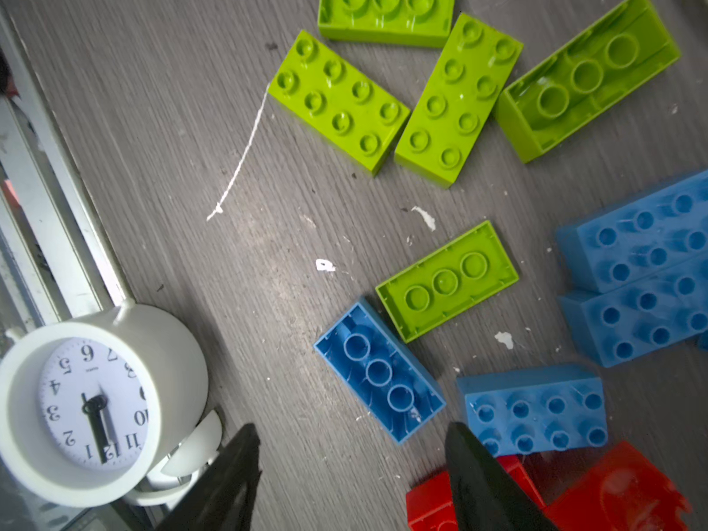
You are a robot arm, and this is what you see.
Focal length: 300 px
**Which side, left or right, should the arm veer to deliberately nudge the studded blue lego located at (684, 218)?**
right

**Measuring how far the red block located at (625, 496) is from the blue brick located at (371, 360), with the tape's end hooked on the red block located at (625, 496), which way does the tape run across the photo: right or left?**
left

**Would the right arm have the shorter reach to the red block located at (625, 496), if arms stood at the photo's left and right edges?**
yes

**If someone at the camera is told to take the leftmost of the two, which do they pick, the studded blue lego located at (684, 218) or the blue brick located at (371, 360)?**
the blue brick

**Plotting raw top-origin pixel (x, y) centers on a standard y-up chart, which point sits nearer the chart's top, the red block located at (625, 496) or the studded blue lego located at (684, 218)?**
the red block

